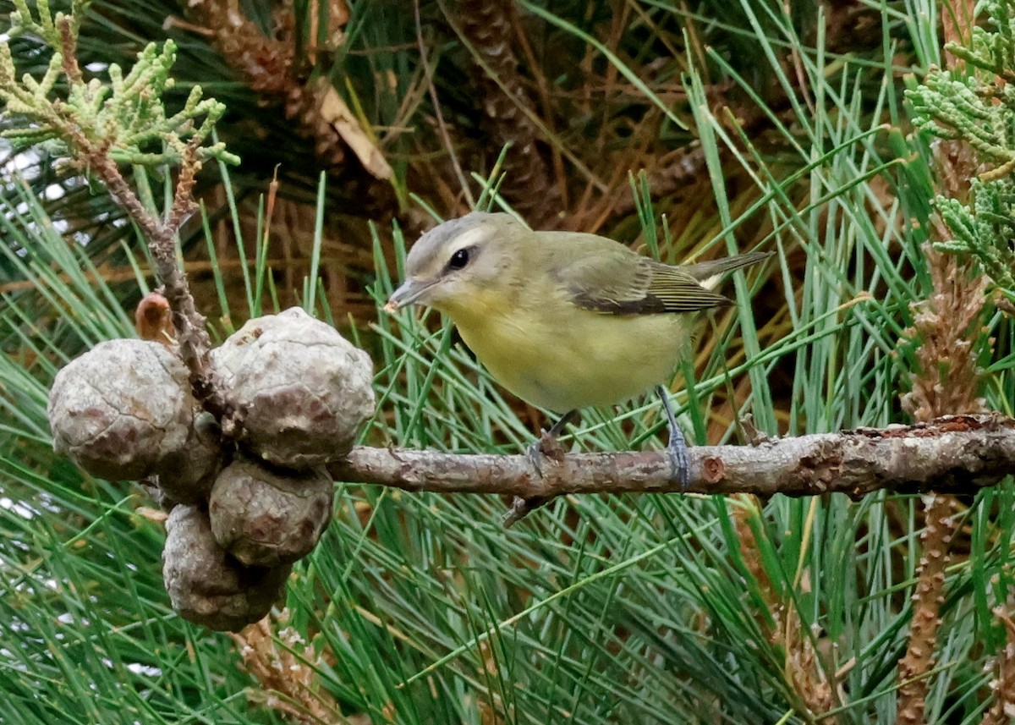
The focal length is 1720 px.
In this image, the depth of the spot at pixel (139, 446) is roughly 303 millimetres.
The picture puts the small bird at a depth of 510 millimetres.
The z-distance from the camera to the spot at pixel (265, 397) is 306 millimetres.
From where the picture was taken, the spot at pixel (292, 36) is about 462 millimetres away.
The scene depth at the spot at pixel (132, 151) is 291 millimetres.
